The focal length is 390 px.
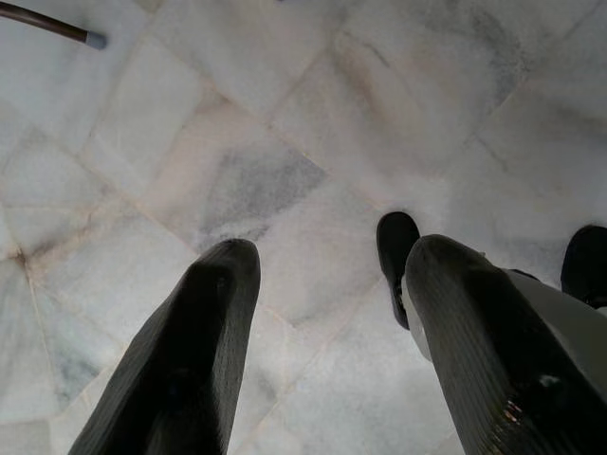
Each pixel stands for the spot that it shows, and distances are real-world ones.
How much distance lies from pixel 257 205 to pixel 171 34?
33.9cm

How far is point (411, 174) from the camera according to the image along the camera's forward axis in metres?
0.64

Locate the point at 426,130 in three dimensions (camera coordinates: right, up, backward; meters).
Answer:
(0.199, 0.160, -0.636)

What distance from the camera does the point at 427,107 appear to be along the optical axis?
634 mm

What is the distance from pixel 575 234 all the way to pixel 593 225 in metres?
0.03

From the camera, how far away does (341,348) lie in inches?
26.47

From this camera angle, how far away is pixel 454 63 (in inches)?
24.62

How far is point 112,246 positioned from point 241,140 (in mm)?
314

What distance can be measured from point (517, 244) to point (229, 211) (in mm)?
488

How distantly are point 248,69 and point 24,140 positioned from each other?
451mm

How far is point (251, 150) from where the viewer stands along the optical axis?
671 mm

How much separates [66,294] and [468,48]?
0.84 m

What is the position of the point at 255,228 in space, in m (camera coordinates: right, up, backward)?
(-0.089, -0.004, -0.679)

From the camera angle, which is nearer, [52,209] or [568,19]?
[568,19]

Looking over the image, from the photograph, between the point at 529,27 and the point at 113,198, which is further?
the point at 113,198

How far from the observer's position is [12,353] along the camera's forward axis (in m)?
0.75

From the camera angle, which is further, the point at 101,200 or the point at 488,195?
the point at 101,200

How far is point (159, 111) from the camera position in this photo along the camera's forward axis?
27.06 inches

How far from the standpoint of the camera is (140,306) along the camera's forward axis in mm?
715

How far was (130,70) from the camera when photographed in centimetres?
69.0

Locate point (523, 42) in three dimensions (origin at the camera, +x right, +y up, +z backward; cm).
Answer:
(34.8, 29.6, -61.2)
